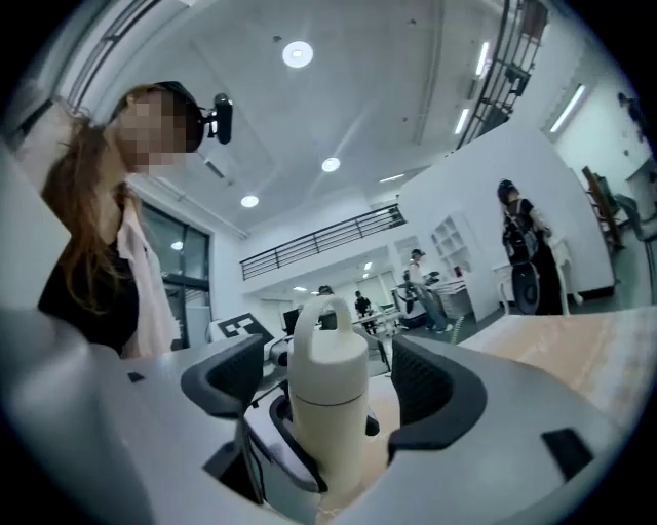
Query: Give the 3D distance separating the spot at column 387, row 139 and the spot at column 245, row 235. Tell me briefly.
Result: They're about 6.71 m apart.
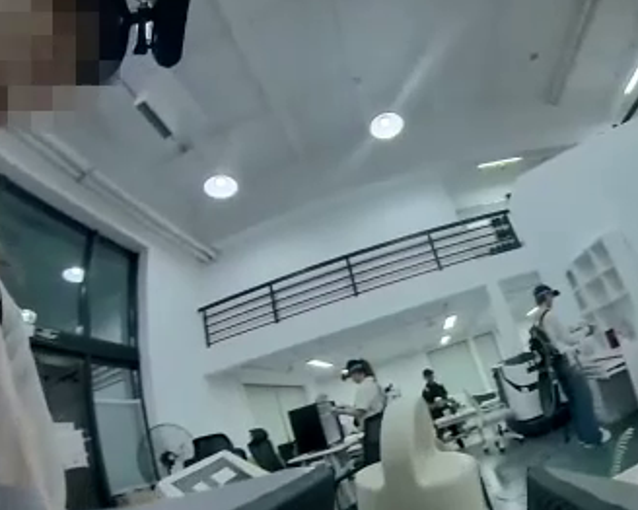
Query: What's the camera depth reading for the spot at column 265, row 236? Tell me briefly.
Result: About 6.42 m from the camera.
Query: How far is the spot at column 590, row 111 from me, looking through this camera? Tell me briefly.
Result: 4.91 m, roughly.
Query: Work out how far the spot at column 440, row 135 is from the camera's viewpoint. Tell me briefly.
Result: It's 5.67 m away.
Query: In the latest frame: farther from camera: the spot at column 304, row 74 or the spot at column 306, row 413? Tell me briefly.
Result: I think the spot at column 304, row 74.
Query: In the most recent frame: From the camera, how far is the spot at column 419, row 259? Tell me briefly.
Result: It's 4.91 m away.
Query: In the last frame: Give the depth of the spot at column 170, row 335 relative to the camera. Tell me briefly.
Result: The spot at column 170, row 335 sits about 5.26 m away.
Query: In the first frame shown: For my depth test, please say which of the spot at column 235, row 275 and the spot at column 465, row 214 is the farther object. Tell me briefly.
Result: The spot at column 235, row 275, it's more distant.
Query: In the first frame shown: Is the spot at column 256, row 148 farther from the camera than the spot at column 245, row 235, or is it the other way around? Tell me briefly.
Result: I'd go with the spot at column 245, row 235.
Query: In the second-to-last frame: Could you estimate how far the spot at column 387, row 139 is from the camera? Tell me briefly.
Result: It's about 4.63 m away.
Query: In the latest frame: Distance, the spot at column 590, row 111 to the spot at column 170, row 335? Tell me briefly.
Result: About 10.08 m apart.
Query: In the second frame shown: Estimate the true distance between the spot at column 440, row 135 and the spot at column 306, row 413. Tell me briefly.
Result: ~5.63 m
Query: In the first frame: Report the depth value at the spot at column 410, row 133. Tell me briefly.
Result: Its depth is about 4.48 m.
